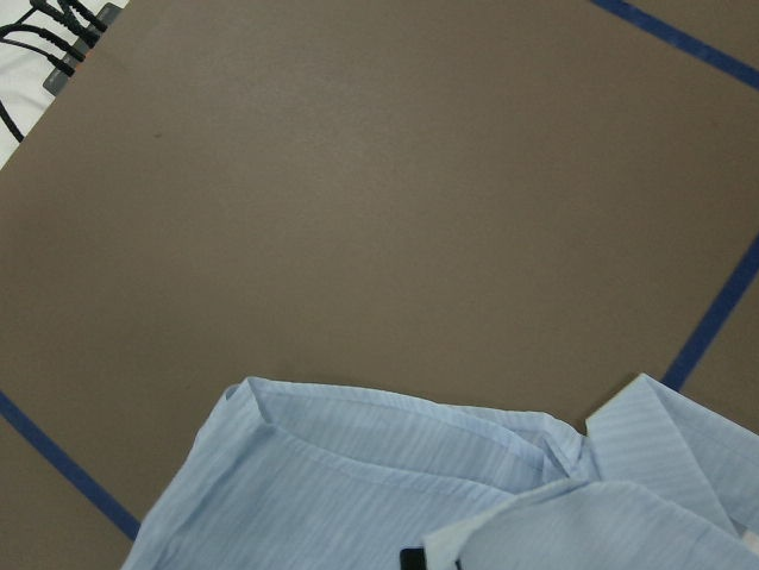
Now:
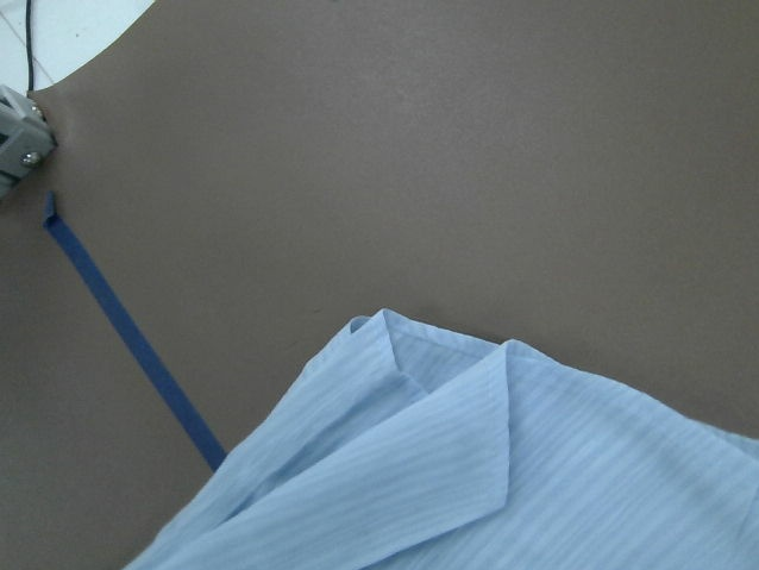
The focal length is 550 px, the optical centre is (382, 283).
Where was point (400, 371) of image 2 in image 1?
[268, 423]
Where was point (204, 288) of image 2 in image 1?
[101, 387]
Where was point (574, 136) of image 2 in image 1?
[369, 217]
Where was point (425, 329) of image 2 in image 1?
[283, 385]
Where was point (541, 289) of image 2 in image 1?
[366, 337]
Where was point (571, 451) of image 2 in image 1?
[405, 455]
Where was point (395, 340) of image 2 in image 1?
[262, 399]
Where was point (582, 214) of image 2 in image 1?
[385, 275]
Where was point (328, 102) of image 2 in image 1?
[180, 218]
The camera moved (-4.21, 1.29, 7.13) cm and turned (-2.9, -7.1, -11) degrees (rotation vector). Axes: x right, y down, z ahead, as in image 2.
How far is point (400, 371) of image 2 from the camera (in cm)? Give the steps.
In image 1: (268, 423)
Lens distortion: small
With the camera's turn undone = (268, 423) rotated by (2.9, 7.1, 11) degrees = (317, 374)
Shift in x = 317 − 400 = -83 px
Pixels from centre = 317 − 382 = -65 px
Depth = (focal length × move right − pixels from centre × move ahead) / shift = (550 × (-4.21) − (-65) × 7.13) / (-83) = (-2315.5 − (-463.45)) / (-83) = -1852.05 / (-83) = 22.3 cm
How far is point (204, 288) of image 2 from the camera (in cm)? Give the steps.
In image 1: (101, 387)
Lens distortion: small
With the camera's turn undone = (101, 387) rotated by (2.9, 7.1, 11) degrees = (172, 308)
Shift in x = 172 − 204 = -32 px
Pixels from centre = 172 − 382 = -210 px
Depth = (focal length × move right − pixels from centre × move ahead) / shift = (550 × (-4.21) − (-210) × 7.13) / (-32) = (-2315.5 − (-1497.3)) / (-32) = -818.2 / (-32) = 25.6 cm
